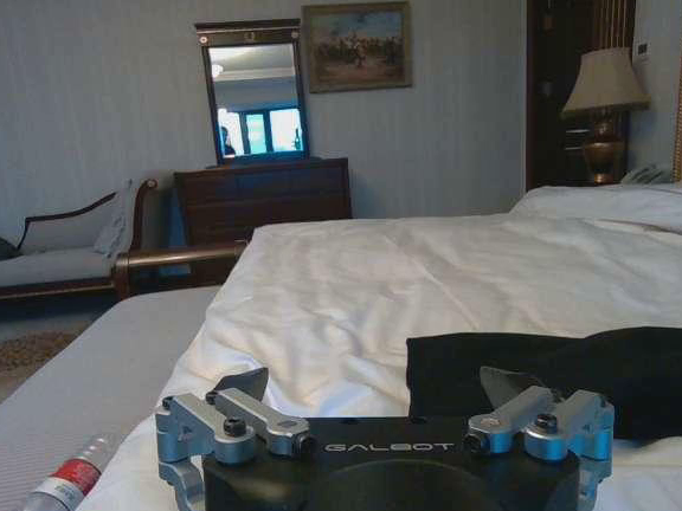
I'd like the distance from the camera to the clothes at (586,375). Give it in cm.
Around 39.9 centimeters.
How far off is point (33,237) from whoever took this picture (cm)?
Roughly 342.0 centimeters.
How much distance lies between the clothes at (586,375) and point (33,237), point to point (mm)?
Approximately 3893 millimeters.
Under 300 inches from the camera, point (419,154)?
Yes
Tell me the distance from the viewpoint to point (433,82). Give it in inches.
Looks like 145.1 inches.
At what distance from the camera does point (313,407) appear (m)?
Approximately 0.459 meters.
